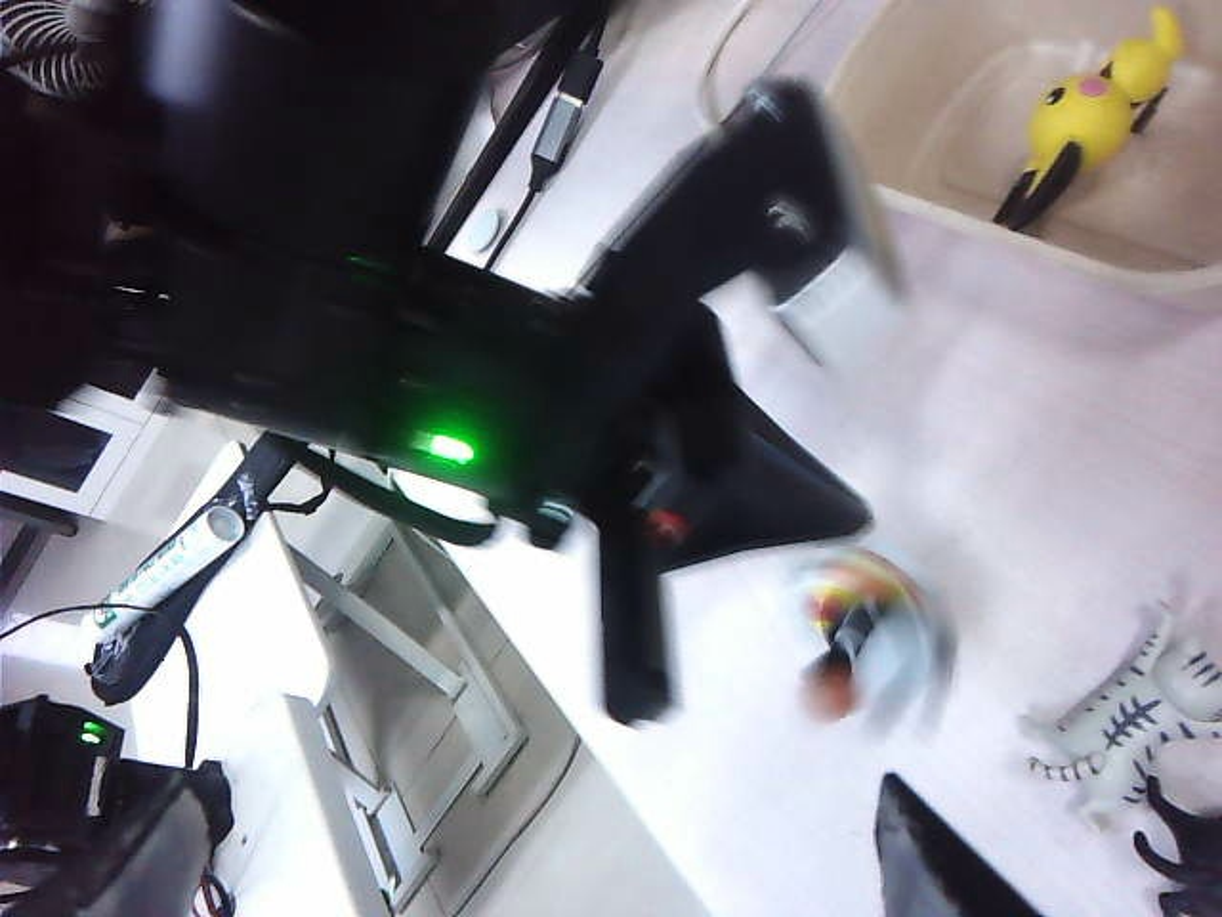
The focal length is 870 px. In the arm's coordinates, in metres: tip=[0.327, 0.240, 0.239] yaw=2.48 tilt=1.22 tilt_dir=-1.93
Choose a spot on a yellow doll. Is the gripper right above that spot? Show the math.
Yellow doll: pixel (1085, 119)
Spot straight below the gripper: below the picture
Gap right in the picture ~ 0.067 m
Gap up in the picture ~ 0.227 m
Picture right, in the arm's axes = (cos(yaw), sin(yaw)) = (cos(2.48), sin(2.48)) = (-0.789, 0.614)
Picture up, in the arm's axes = (-sin(yaw), cos(yaw)) = (-0.614, -0.789)
Move = gap right * picture right + gap up * picture up = 0.067 * (-0.789, 0.614) + 0.227 * (-0.614, -0.789) = (-0.192, -0.138) m
Target = tip + move = (0.327, 0.240) + (-0.192, -0.138) = (0.135, 0.102) m
Length of the move = sqrt((-0.192)**2 + (-0.138)**2) = 0.236 m
Lined up (within 0.02 m)? 0.236 >= 0.02, so no
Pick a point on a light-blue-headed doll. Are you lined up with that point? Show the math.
Light-blue-headed doll: pixel (869, 640)
Spot straight below the gripper: below the picture
Gap right in the picture ~ -0.046 m
Gap up in the picture ~ 0.086 m
Picture right, in the arm's axes = (cos(yaw), sin(yaw)) = (cos(2.48), sin(2.48)) = (-0.789, 0.614)
Picture up, in the arm's axes = (-sin(yaw), cos(yaw)) = (-0.614, -0.789)
Move = gap right * picture right + gap up * picture up = -0.046 * (-0.789, 0.614) + 0.086 * (-0.614, -0.789) = (-0.017, -0.096) m
Target = tip + move = (0.327, 0.240) + (-0.017, -0.096) = (0.310, 0.144) m
Length of the move = sqrt((-0.017)**2 + (-0.096)**2) = 0.097 m
Lined up (within 0.02 m)? 0.097 >= 0.02, so no
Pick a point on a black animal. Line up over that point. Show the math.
Black animal: pixel (1188, 854)
Spot straight below the gripper: below the picture
Gap right in the picture ~ 0.029 m
Gap up in the picture ~ 0.015 m
Picture right, in the arm's axes = (cos(yaw), sin(yaw)) = (cos(2.48), sin(2.48)) = (-0.789, 0.614)
Picture up, in the arm's axes = (-sin(yaw), cos(yaw)) = (-0.614, -0.789)
Move = gap right * picture right + gap up * picture up = 0.029 * (-0.789, 0.614) + 0.015 * (-0.614, -0.789) = (-0.032, 0.006) m
Target = tip + move = (0.327, 0.240) + (-0.032, 0.006) = (0.295, 0.246) m
Length of the move = sqrt((-0.032)**2 + 0.006**2) = 0.033 m
Lined up to begin with (within 0.02 m)? 0.033 >= 0.02, so no
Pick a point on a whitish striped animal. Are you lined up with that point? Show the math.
Whitish striped animal: pixel (1131, 717)
Spot straight below the gripper: below the picture
Gap right in the picture ~ 0.024 m
Gap up in the picture ~ 0.050 m
Picture right, in the arm's axes = (cos(yaw), sin(yaw)) = (cos(2.48), sin(2.48)) = (-0.789, 0.614)
Picture up, in the arm's axes = (-sin(yaw), cos(yaw)) = (-0.614, -0.789)
Move = gap right * picture right + gap up * picture up = 0.024 * (-0.789, 0.614) + 0.050 * (-0.614, -0.789) = (-0.050, -0.025) m
Target = tip + move = (0.327, 0.240) + (-0.050, -0.025) = (0.277, 0.215) m
Length of the move = sqrt((-0.050)**2 + (-0.025)**2) = 0.056 m
Lined up (within 0.02 m)? 0.056 >= 0.02, so no
